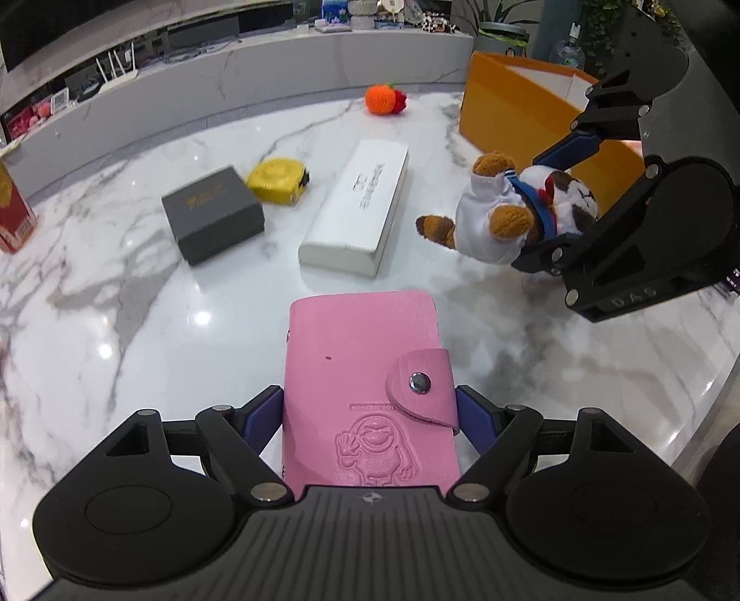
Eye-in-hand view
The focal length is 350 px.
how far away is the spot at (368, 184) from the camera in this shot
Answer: 273 mm
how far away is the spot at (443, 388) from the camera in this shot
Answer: 134 mm
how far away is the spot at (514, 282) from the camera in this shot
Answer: 260 mm
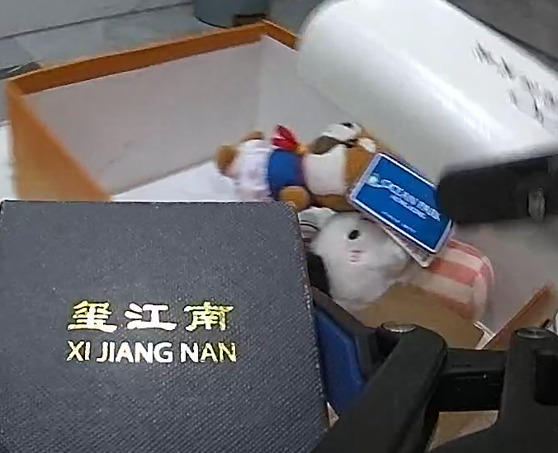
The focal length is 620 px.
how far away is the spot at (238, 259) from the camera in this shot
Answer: 131 mm
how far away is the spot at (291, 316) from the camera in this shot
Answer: 125 mm
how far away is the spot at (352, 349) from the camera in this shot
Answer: 117 mm
